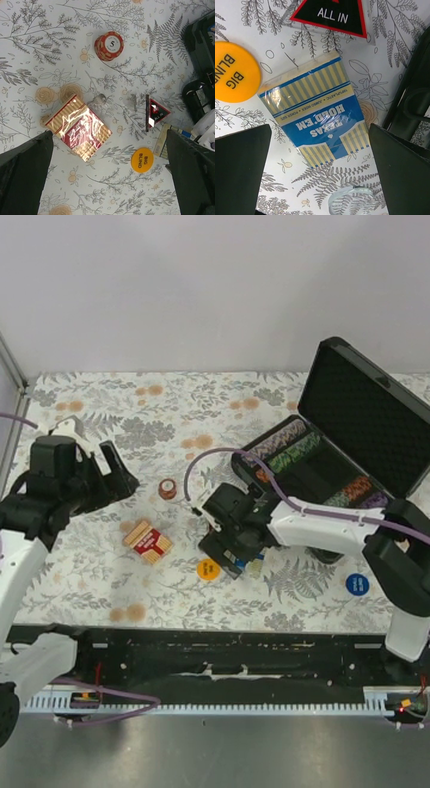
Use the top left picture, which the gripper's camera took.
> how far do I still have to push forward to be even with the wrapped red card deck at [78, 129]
approximately 0.102 m
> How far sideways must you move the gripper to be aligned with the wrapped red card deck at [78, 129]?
left 0.049 m
